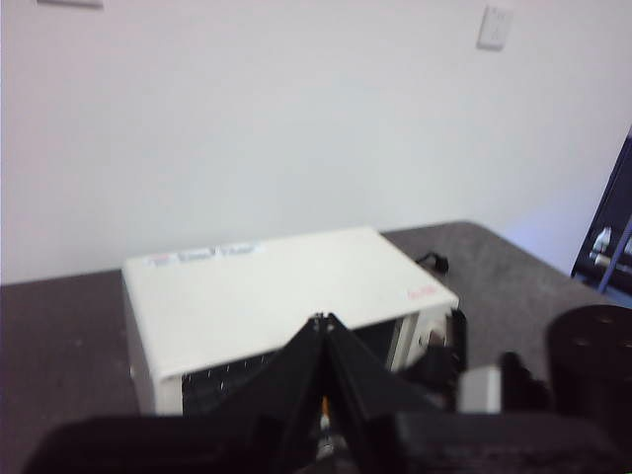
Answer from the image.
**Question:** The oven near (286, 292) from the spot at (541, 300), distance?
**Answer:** 66.2 cm

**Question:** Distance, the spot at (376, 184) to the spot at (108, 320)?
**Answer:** 64.3 cm

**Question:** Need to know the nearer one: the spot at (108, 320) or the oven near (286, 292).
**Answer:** the oven near (286, 292)

